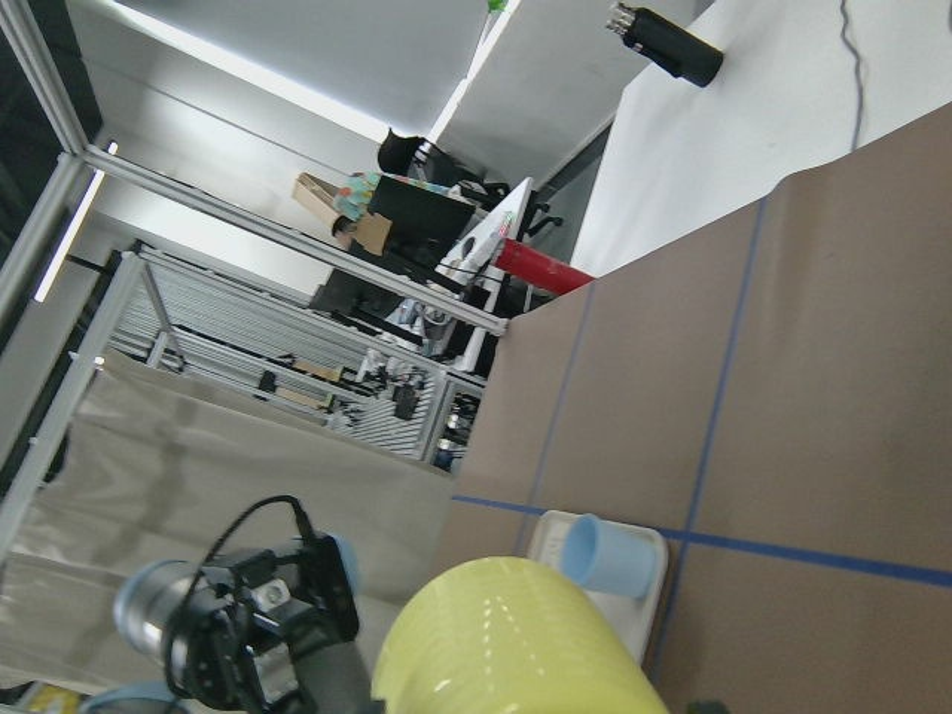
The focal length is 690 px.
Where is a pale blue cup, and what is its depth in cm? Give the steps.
Position in the image: (606, 558)
Endpoints: (565, 541), (653, 581)
Size in the image = √((653 - 565)² + (581 - 541)²) = 97 px
Physical size ≈ 10.0 cm
Depth = focal length × physical size / size in the image = 690 × 10.0 / 97 = 71.1 cm
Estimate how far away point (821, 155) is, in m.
0.899
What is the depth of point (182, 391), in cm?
182.7
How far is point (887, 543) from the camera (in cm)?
49.6
